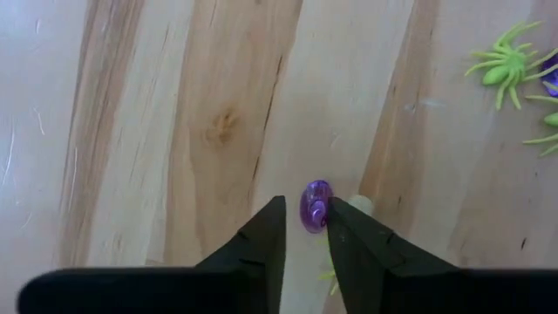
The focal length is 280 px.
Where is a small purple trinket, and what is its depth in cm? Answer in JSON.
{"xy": [318, 192], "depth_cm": 12.4}
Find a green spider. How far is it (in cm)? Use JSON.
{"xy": [506, 74], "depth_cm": 11.5}
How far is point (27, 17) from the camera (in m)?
0.116
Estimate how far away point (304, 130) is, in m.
0.121
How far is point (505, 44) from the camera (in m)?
0.114
